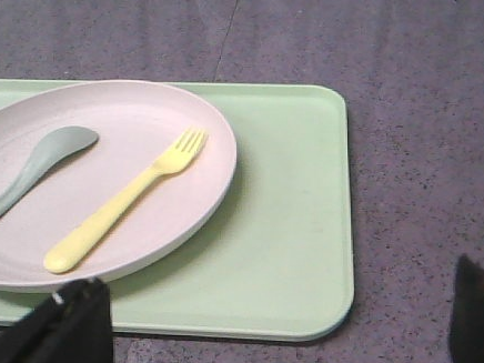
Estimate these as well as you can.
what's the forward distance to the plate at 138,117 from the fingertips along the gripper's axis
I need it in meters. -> 0.364
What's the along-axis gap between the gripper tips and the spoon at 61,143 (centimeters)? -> 31.8
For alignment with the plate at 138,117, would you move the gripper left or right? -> left
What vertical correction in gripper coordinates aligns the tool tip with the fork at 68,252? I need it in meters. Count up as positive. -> -0.109
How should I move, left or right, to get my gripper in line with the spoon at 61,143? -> left
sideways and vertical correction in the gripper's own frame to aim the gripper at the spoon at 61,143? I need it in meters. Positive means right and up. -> (-0.169, -0.067)
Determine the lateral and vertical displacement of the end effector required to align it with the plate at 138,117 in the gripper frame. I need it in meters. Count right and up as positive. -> (-0.118, -0.058)
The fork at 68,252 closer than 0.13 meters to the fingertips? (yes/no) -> No.
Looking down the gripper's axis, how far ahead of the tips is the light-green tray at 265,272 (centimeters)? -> 20.6
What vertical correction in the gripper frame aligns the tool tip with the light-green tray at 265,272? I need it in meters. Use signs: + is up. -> -0.117
